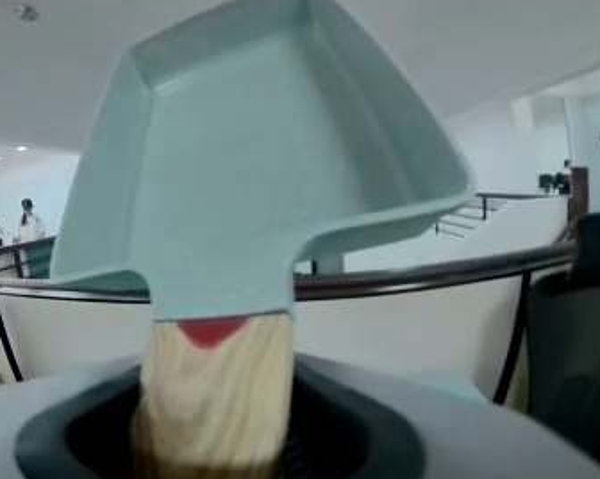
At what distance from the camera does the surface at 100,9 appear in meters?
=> 1.73 metres.
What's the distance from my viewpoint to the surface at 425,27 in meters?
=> 3.25 metres.
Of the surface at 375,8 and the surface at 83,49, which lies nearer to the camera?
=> The surface at 83,49.
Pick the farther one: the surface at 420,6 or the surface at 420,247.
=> The surface at 420,247.
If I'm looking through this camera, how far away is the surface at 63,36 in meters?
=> 1.81 metres.
